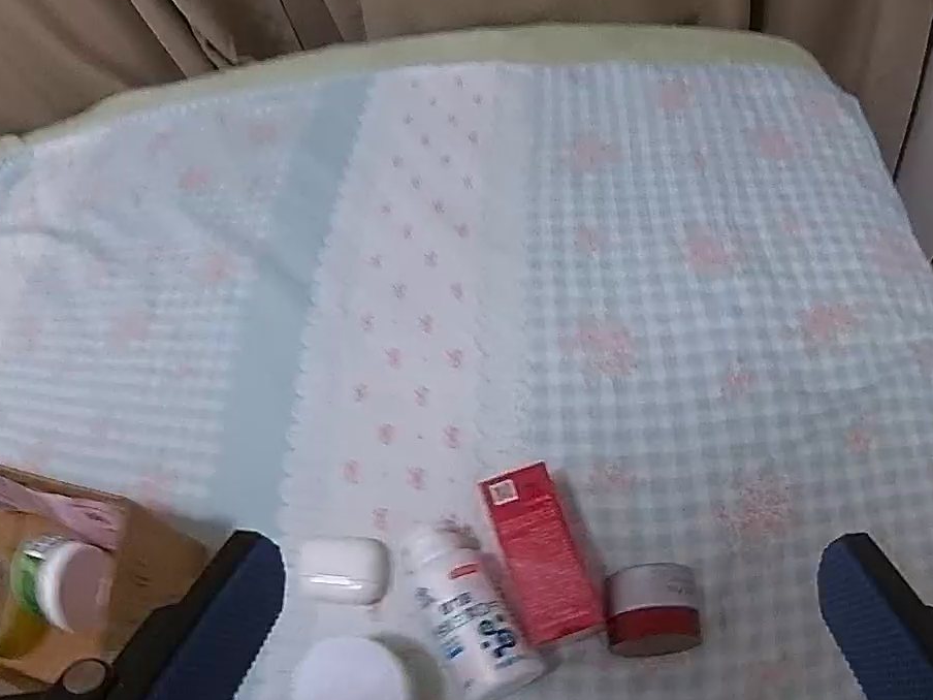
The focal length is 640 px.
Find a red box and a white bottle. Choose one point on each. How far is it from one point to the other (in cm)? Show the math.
Red box: at (554, 601), depth: about 31.4 cm
White bottle: at (474, 629), depth: about 30.7 cm
Difference in the image plane: about 4.4 cm
Depth difference = 31.4 - 30.7 = 0.7 cm
Straight-line distance = sqrt(difference in the image plane^2 + depth difference^2) = sqrt(4.4^2 + 0.7^2) = 4.5 cm
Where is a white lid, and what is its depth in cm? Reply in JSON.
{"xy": [353, 699], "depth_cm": 29.6}
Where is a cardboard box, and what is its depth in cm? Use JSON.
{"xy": [159, 559], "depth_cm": 31.8}
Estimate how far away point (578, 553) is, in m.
0.327
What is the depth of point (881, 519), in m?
0.347
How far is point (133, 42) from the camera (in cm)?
70.7
